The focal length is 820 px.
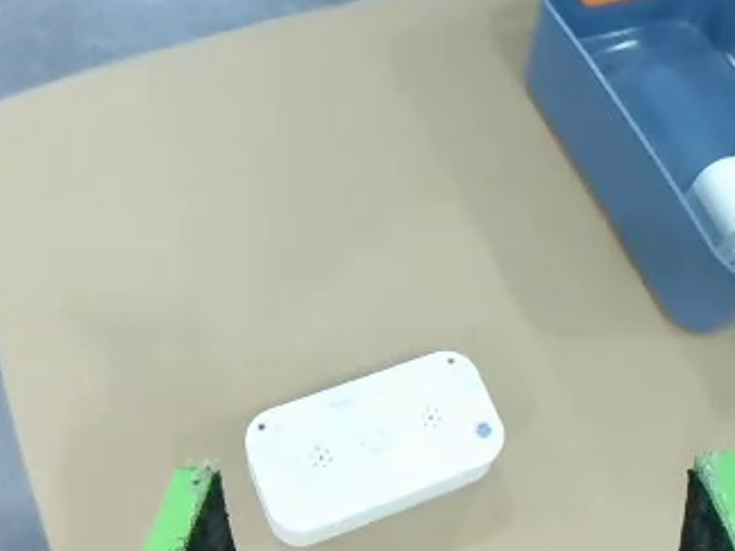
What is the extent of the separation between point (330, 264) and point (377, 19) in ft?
0.734

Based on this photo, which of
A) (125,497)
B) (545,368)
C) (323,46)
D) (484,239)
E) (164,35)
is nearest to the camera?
(125,497)

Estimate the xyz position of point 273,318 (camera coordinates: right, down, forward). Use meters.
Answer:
(-0.060, 0.027, 0.518)

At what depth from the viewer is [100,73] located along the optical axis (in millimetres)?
601

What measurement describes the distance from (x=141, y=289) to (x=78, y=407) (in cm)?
8.7

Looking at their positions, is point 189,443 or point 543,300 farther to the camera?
point 543,300

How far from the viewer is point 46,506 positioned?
45.3cm

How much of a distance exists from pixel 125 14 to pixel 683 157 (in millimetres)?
1497

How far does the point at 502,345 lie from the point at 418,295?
2.48 inches

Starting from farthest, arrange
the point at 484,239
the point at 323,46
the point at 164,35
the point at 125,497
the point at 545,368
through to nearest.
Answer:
the point at 164,35 → the point at 323,46 → the point at 484,239 → the point at 545,368 → the point at 125,497

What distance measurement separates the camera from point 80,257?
529mm

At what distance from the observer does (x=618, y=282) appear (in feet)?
1.790

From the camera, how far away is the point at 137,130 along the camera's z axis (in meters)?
0.577

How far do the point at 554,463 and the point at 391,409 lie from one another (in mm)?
116

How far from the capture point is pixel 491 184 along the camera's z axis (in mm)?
573

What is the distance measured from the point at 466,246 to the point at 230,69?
0.226 m

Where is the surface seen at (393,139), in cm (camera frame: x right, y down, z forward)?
(1.8, -9.8, 58.6)

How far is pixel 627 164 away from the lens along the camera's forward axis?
0.511 m

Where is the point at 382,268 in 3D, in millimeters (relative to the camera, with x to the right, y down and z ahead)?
(9, -4, 538)

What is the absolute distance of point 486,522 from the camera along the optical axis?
466 millimetres

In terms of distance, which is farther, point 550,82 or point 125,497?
point 550,82

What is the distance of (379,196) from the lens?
1.848ft

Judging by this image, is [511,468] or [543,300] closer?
[511,468]
